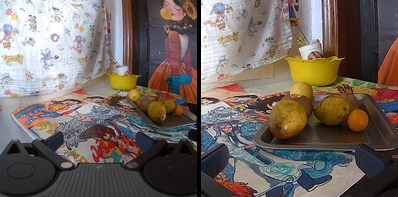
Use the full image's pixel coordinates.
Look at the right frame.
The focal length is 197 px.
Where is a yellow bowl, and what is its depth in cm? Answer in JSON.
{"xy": [314, 71], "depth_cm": 64.4}
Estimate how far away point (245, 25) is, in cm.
59.1
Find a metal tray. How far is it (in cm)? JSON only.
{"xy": [381, 135], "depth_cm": 27.3}
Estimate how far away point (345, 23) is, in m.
0.81
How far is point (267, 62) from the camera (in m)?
0.70
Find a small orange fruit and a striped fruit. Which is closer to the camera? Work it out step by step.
Small orange fruit: pixel (357, 120), depth ≈ 29.2 cm
Striped fruit: pixel (315, 55), depth ≈ 61.8 cm
Depths: 29.2 < 61.8
Closer to the camera: small orange fruit
